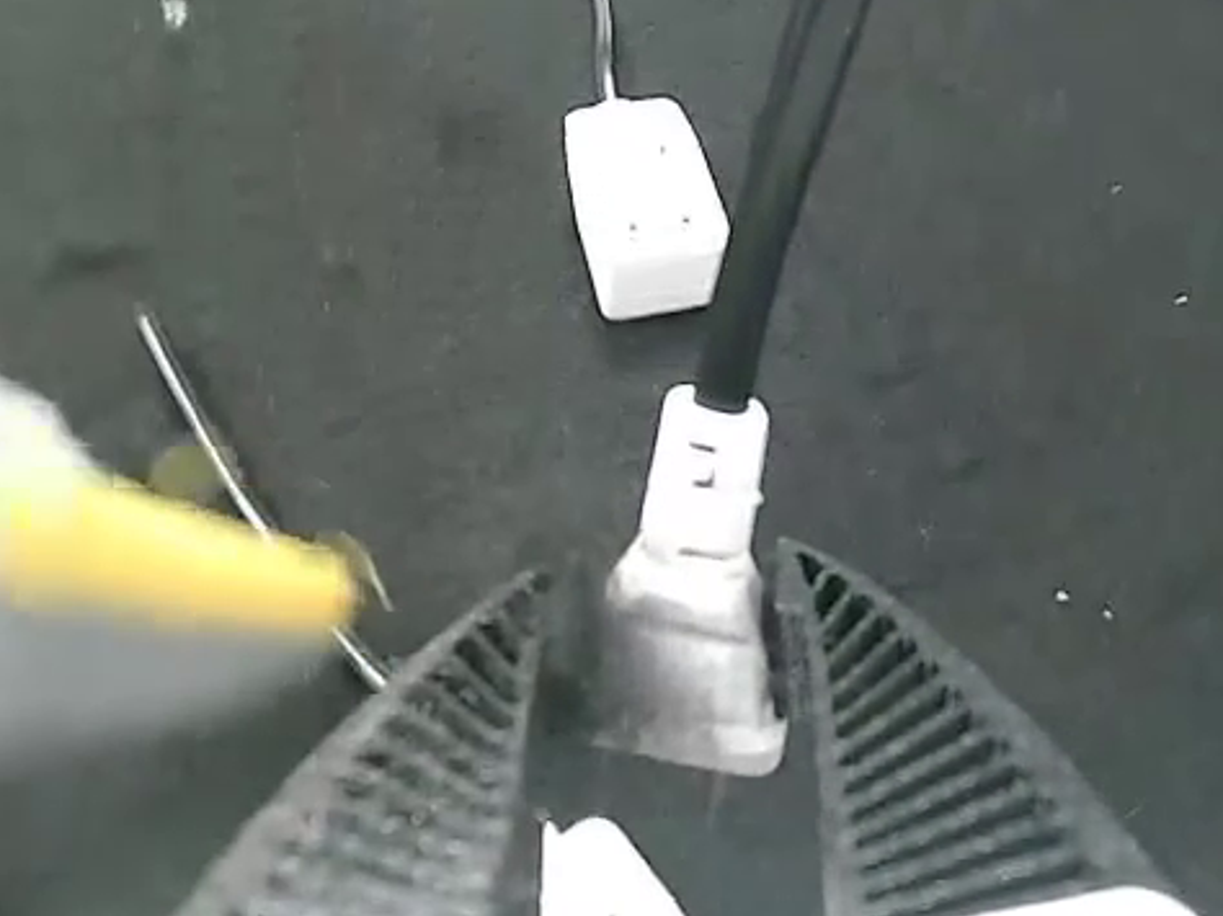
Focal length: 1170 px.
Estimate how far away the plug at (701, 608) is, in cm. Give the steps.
True span ≈ 3.9 cm
Edge pixels: (679, 762), (731, 413)
Span in pixels = sqrt((731 - 679)^2 + (762 - 413)^2) = 353 px
Depth = focal length * true span / span in pixels = 1170 * 3.9 / 353 = 12.9 cm
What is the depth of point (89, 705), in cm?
19.8
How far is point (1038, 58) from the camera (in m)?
0.316
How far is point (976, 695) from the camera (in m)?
0.104
